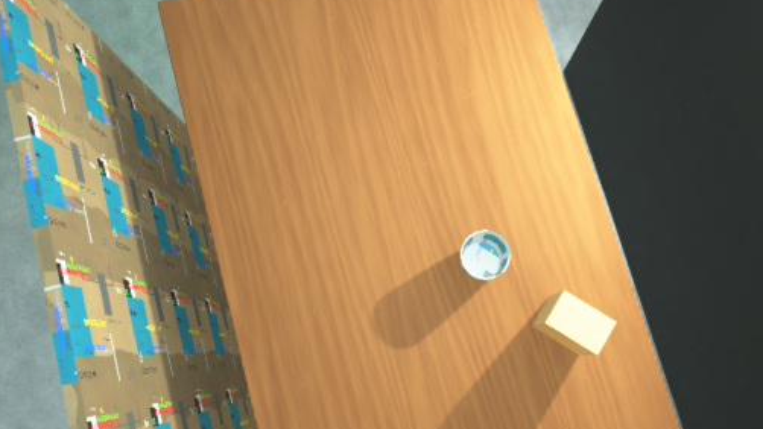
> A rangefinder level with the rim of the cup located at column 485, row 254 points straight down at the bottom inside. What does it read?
63 millimetres.
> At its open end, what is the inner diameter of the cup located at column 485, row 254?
67 millimetres.
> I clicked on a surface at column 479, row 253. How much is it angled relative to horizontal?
0 degrees.
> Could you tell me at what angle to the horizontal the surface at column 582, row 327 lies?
0 degrees.
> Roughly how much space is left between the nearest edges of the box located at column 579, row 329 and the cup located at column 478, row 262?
81 millimetres.
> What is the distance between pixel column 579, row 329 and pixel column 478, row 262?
189 millimetres.
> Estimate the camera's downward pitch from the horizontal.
78 degrees.
